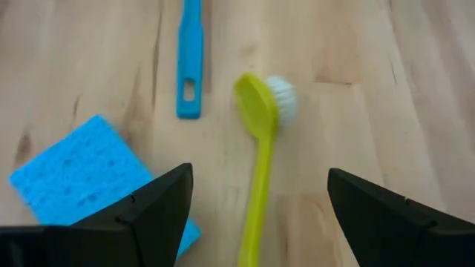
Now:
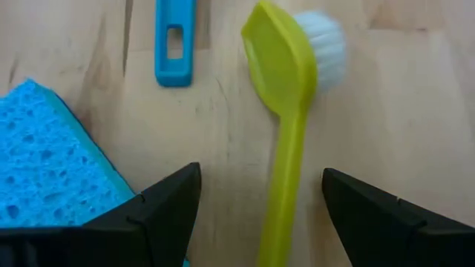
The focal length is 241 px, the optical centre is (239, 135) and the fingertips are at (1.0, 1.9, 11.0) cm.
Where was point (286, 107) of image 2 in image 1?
[262, 133]
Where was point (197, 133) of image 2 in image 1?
[204, 150]
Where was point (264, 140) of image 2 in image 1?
[248, 154]
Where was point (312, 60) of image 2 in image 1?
[276, 107]
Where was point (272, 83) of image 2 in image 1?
[253, 118]
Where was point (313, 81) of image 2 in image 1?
[277, 119]
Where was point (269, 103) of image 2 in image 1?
[251, 130]
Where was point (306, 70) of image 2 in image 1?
[273, 112]
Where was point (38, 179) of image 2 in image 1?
[107, 178]
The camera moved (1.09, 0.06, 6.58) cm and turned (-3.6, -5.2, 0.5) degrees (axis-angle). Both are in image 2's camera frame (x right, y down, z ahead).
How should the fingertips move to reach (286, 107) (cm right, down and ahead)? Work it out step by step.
Match in image 1: (262, 133)
Lens distortion: small, but there's too little parallax to triangulate reliably
Depth by eye: about 10.5 cm
Right of the camera = (x - centre x) * depth / focal length = (286 - 239) * 10.5 / 241 = 2.0 cm
Down from the camera = (y - centre y) * depth / focal length = (107 - 135) * 10.5 / 241 = -1.2 cm
From the fingertips = (right, down, depth) - fingertips = (2.0, -1.2, 10.5) - (1.0, 1.9, 11.0) = (1.0, -3.1, -0.5) cm
Between the fingers? no
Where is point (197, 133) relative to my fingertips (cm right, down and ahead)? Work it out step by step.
Match in image 1: (204, 150)
Lens distortion: small
Without the rotation = (204, 150) rotated by (3.6, 5.2, -0.5) degrees = (226, 135)
Parallax in x = 226 - 197 = 29 px
Pixels from centre = 226 - 239 = -13 px
Depth = (focal length * move right - pixels from centre * move ahead) / parallax = (241 * 1.09 - (-13) * 6.58) / 29 = (262.69 - (-85.54)) / 29 = 348.23 / 29 = 12.0 cm
Right of the camera = (x - centre x) * depth / focal length = (197 - 239) * 12.0 / 241 = -2.1 cm
Down from the camera = (y - centre y) * depth / focal length = (133 - 135) * 12.0 / 241 = -0.1 cm
From the fingertips = (right, down, depth) - fingertips = (-2.1, -0.1, 12.0) - (1.0, 1.9, 11.0) = (-3.1, -2.0, 1.0) cm
Between the fingers? no
